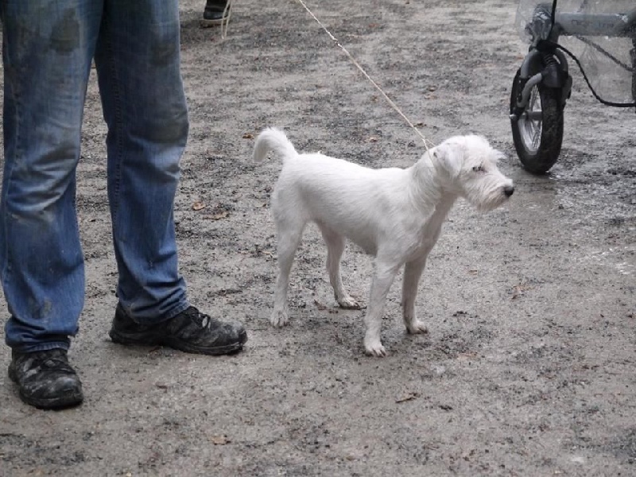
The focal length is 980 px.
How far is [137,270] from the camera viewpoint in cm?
341

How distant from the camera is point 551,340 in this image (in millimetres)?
3729

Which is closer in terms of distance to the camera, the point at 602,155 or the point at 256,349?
the point at 256,349

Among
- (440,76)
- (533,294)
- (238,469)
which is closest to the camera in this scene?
(238,469)

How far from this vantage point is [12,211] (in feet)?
9.99

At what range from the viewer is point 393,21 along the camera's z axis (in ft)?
33.9

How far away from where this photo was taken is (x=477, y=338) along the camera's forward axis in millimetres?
3766

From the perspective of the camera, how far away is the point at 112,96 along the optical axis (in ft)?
10.7

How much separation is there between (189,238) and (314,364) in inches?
60.1

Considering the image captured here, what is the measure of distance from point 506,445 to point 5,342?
176 cm

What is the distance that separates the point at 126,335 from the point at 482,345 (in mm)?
1326

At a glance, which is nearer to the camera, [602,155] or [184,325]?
[184,325]

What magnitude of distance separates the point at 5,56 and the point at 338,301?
67.5 inches

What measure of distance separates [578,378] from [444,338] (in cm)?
56

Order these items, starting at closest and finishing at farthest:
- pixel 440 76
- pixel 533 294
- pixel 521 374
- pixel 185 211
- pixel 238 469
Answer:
1. pixel 238 469
2. pixel 521 374
3. pixel 533 294
4. pixel 185 211
5. pixel 440 76

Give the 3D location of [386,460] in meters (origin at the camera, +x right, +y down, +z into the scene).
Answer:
(0.20, 0.66, 2.90)

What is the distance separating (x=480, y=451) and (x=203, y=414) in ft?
2.91

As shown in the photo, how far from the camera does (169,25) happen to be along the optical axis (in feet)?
10.3

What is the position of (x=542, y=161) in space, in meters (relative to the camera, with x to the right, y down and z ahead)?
(1.27, -0.43, 5.56)

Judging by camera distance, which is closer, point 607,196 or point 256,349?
point 256,349

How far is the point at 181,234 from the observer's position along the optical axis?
492cm

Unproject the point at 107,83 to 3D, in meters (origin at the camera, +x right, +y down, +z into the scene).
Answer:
(-0.70, -0.51, 3.27)

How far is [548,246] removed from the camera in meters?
4.71
